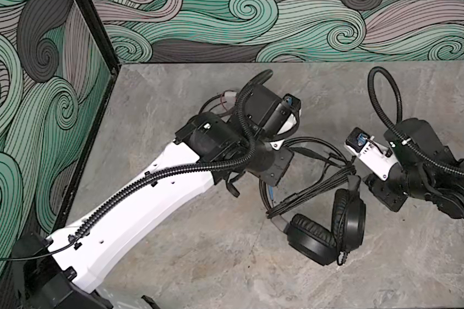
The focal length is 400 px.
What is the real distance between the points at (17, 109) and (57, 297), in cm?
60.5
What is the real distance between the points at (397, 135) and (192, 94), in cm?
74.9
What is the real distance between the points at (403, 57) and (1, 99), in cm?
106.9
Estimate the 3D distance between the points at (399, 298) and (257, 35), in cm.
78.0
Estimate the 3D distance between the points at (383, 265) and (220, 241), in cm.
35.6
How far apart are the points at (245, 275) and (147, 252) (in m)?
0.22
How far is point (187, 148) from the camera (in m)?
0.49
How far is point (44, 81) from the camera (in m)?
0.94
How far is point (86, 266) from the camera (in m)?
0.40
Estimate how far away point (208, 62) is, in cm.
126.8
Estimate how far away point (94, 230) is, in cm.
42.6
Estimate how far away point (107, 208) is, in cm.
43.3
